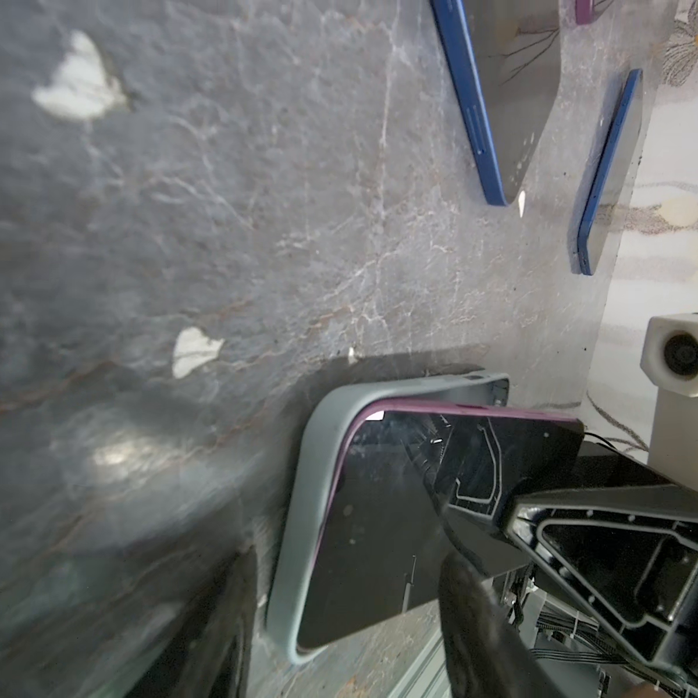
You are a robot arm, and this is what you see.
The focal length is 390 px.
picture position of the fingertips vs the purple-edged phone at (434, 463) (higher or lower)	lower
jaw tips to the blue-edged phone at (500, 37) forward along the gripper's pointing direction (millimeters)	88
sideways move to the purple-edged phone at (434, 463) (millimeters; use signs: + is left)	-30
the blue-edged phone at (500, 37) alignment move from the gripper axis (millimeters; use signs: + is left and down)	[-52, -113]
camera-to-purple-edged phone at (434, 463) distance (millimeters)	122
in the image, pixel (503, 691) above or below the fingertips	below
